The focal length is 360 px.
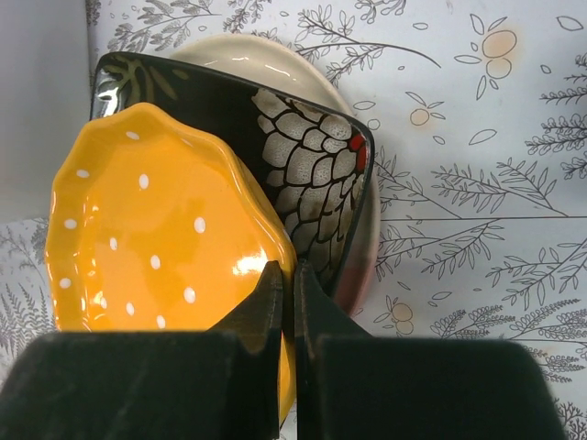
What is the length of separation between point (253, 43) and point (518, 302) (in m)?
0.184

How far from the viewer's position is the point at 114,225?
0.713ft

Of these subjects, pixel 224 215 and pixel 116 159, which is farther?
pixel 116 159

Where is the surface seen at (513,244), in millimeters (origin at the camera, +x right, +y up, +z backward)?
(96, -9, -157)

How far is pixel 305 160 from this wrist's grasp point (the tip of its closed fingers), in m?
0.057

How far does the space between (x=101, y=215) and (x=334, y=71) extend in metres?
0.164

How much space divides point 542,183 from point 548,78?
4.3 cm

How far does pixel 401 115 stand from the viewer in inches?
6.88

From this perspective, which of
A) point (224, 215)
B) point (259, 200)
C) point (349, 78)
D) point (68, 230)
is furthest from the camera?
point (68, 230)

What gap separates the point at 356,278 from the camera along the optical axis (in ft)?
0.595

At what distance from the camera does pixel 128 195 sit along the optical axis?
0.670 feet

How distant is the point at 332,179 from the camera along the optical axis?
167mm

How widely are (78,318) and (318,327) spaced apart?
22.3cm

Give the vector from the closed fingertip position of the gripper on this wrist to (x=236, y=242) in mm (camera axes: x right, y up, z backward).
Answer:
(-25, 11, -13)

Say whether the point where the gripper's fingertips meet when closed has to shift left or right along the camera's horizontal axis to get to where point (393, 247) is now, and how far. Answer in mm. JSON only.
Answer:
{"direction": "right", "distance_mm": 52}

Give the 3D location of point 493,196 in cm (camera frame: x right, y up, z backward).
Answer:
(8.9, 1.2, -15.9)

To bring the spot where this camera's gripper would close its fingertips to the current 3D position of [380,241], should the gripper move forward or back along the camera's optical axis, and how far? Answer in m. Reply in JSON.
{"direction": "forward", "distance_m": 0.036}

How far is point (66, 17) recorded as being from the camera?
0.848 feet

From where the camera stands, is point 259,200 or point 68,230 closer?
point 259,200

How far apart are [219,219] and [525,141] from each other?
137 mm

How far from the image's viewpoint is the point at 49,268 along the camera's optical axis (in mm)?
234

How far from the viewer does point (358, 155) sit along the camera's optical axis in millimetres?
149

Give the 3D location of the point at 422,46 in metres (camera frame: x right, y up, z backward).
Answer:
(0.060, 0.083, -0.167)

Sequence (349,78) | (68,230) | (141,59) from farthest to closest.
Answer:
(68,230)
(141,59)
(349,78)

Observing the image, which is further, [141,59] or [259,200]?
[141,59]

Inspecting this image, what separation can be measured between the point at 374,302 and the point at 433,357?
163mm

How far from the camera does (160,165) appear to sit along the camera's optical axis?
0.185m
